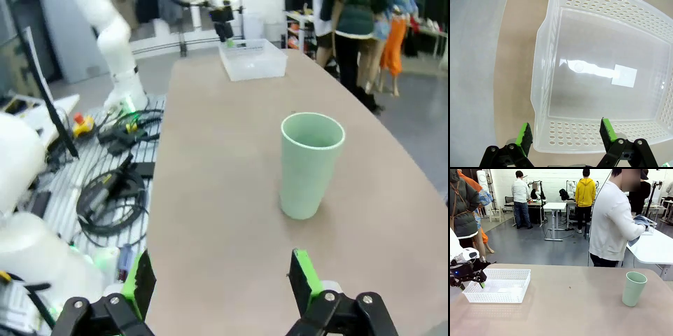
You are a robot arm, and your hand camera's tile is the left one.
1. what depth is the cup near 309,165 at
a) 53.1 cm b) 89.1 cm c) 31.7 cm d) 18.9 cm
c
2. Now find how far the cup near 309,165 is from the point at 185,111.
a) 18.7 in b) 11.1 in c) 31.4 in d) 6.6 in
a
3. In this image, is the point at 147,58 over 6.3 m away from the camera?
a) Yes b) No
b
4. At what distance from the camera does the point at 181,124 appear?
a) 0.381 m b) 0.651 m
b
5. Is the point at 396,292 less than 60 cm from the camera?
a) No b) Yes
b
